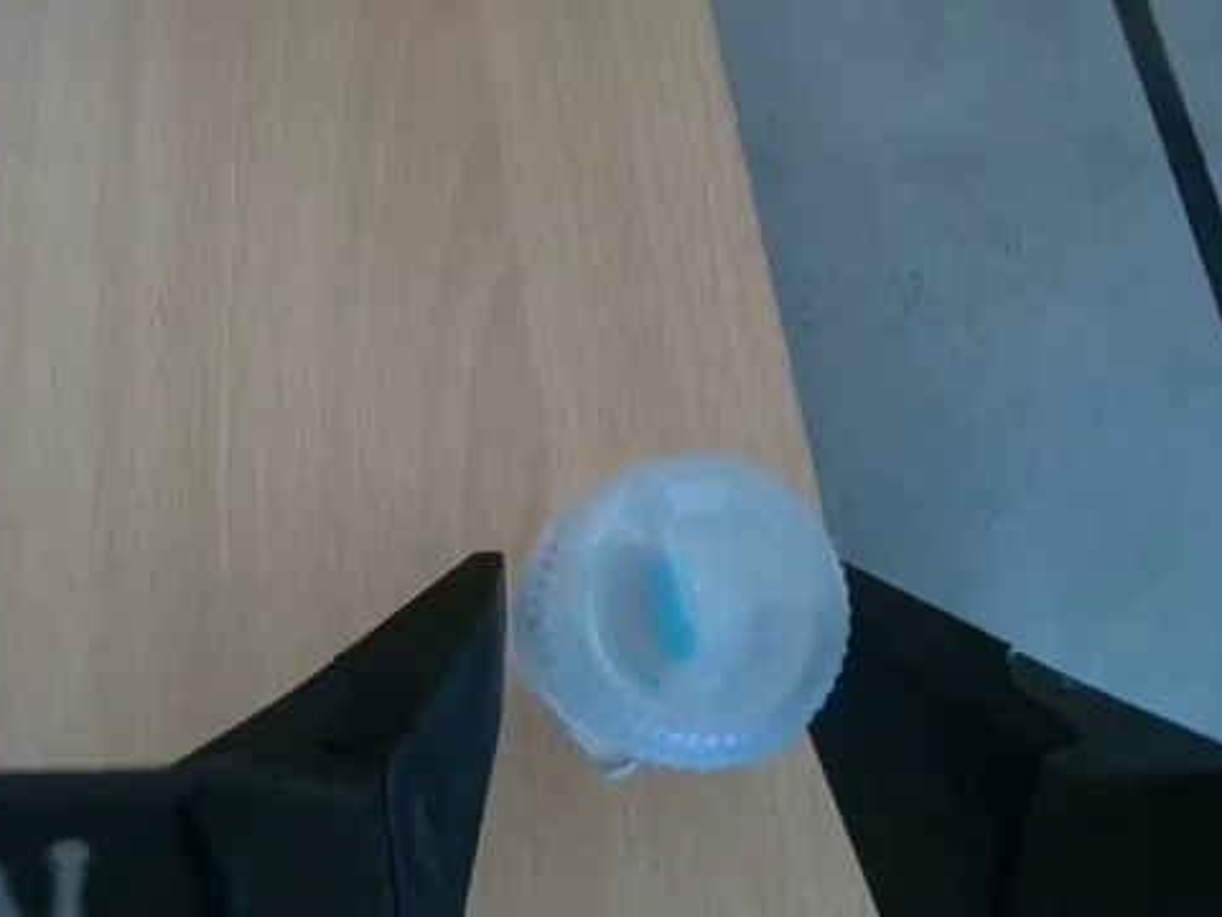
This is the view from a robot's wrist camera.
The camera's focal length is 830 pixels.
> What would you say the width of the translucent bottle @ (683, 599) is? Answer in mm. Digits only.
34
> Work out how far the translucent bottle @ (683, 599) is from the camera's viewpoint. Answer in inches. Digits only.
3
